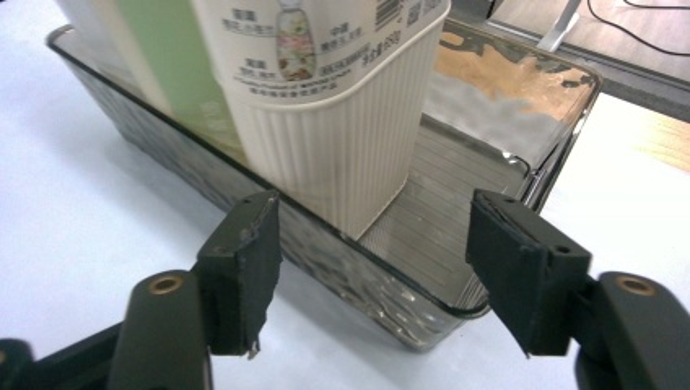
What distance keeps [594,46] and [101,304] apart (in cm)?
170.9

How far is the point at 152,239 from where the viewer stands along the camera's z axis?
0.691 feet

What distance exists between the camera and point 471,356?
174 millimetres

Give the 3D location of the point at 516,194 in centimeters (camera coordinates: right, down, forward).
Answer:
(11.0, 0.0, 22.6)

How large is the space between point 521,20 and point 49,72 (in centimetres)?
162.4

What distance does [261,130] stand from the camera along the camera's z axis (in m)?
0.115

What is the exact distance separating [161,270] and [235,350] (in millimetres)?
150

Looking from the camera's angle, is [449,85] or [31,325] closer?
[31,325]

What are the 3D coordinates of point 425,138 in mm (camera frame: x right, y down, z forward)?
(58, -40, 252)

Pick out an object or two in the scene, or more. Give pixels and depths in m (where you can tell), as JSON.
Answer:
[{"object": "clear caddy", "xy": [454, 306]}, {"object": "cream bottle", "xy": [326, 122], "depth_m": 0.110}]

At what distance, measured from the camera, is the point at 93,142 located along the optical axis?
0.833ft

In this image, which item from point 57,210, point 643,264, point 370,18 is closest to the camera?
point 370,18

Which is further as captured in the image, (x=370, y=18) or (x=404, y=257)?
(x=404, y=257)

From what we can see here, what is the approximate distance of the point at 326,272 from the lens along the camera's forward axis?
0.170 metres

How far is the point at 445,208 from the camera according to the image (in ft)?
0.723

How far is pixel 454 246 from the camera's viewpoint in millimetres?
207

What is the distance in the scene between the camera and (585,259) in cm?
6.8

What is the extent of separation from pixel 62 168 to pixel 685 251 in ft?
1.303
